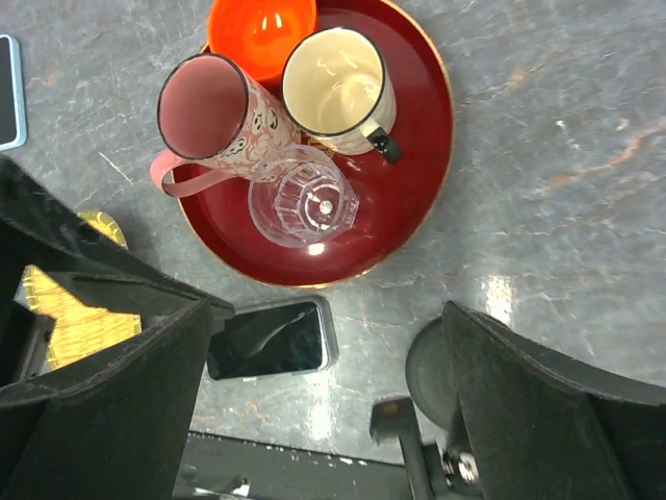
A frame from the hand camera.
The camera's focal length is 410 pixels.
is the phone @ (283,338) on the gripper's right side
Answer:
no
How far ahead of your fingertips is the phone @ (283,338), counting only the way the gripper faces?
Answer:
around 12.5 cm
